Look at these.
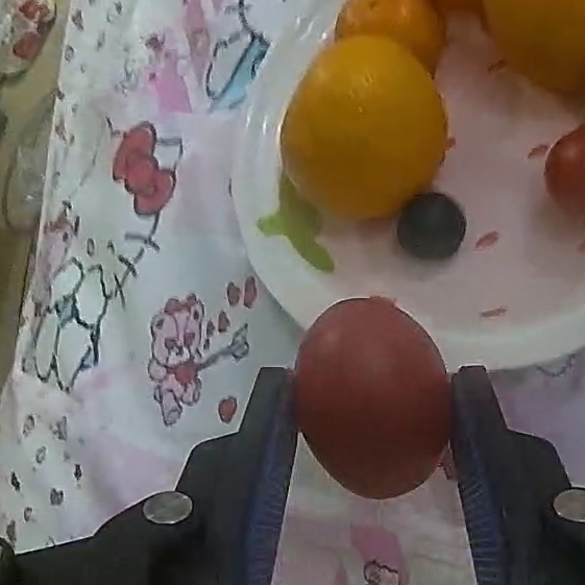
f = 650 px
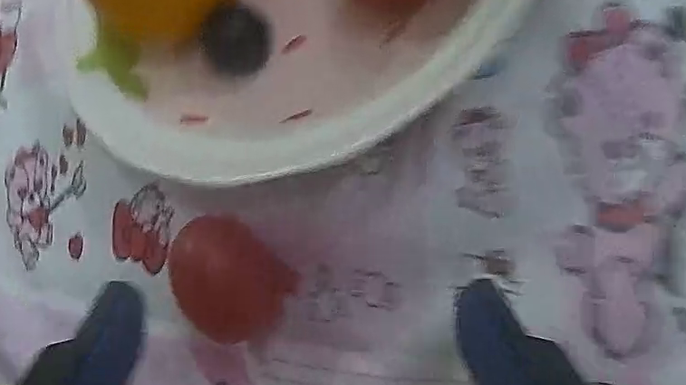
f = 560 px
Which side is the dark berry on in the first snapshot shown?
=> right
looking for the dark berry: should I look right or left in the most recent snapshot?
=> left
